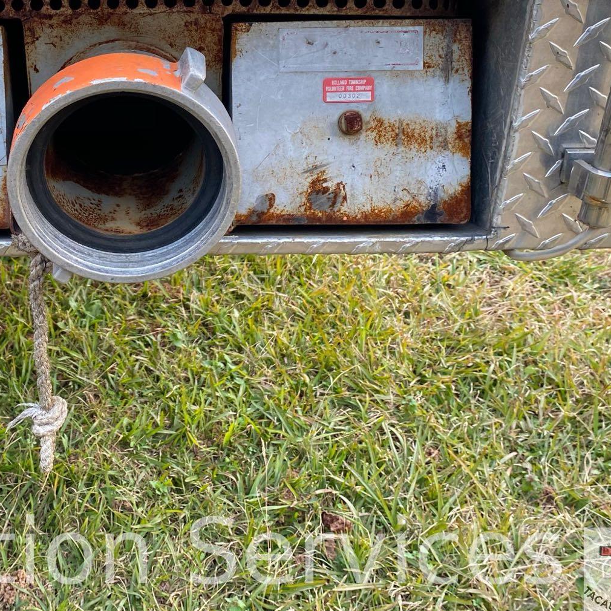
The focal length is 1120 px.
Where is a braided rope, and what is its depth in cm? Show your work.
Pixel: (39, 326)
Opposite edges: (22, 235), (49, 472)
Span in the image = √((49 - 22)² + (472 - 235)²) = 239 px
True span ≈ 22.6 cm
Depth = focal length × true span / span in the image = 1120 × 22.6 / 239 = 105.9 cm
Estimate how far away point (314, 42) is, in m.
0.957
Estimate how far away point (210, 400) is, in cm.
129.9
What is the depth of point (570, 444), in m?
1.241
